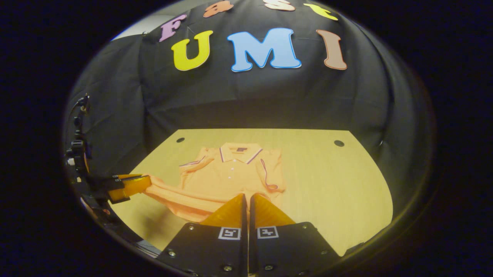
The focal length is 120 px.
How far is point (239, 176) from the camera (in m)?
0.381
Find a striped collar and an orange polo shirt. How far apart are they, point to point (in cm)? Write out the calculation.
Striped collar: at (242, 152), depth ≈ 47.9 cm
Orange polo shirt: at (233, 169), depth ≈ 40.9 cm
Gap in the image plane ≈ 6.7 cm
Depth gap = 47.9 − 40.9 = 7.0 cm
Distance = √(gap in the image plane² + depth gap²) = √(6.7² + 7.0²) = 9.7 cm
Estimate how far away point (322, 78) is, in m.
0.458
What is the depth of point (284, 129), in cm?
63.8
